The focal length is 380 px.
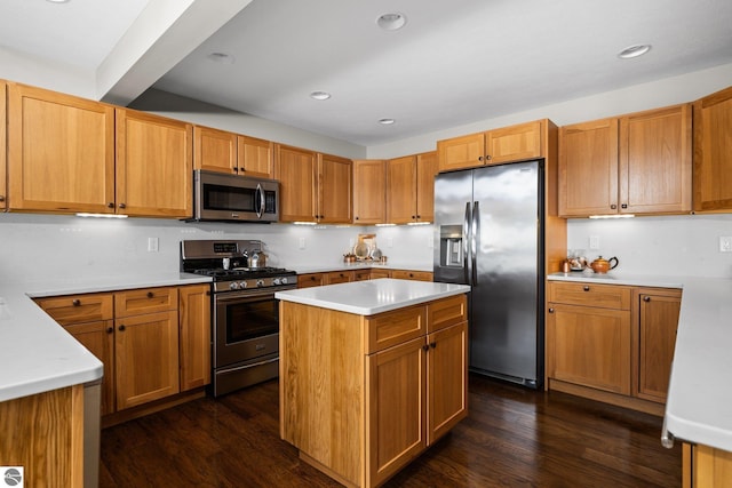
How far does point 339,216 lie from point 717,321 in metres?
3.60

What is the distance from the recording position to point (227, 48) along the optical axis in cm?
256

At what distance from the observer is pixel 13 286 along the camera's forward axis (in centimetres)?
254

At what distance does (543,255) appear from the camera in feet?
10.5

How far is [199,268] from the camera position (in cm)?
349

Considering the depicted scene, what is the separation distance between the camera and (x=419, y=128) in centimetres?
448

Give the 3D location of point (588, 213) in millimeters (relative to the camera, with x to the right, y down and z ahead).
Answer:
(1869, -260, 3217)

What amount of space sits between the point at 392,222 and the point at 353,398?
121 inches

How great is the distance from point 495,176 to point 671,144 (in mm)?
1256

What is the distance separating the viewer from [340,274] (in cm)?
415

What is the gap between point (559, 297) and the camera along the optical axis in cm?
313

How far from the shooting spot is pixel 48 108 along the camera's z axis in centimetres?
248

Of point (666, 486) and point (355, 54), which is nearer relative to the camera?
point (666, 486)

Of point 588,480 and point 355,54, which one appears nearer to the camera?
point 588,480

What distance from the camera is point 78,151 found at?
2.59 metres

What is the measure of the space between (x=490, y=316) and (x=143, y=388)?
9.16ft

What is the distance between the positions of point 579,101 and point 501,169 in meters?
1.00

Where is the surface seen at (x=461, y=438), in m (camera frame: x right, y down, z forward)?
(0.59, 1.20, 2.36)

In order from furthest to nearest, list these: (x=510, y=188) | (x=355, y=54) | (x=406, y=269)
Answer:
(x=406, y=269)
(x=510, y=188)
(x=355, y=54)

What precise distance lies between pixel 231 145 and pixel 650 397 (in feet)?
12.7

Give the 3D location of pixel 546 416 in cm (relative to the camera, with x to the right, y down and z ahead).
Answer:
(126, 121, 268)

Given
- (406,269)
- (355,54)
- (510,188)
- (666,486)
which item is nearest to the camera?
(666,486)
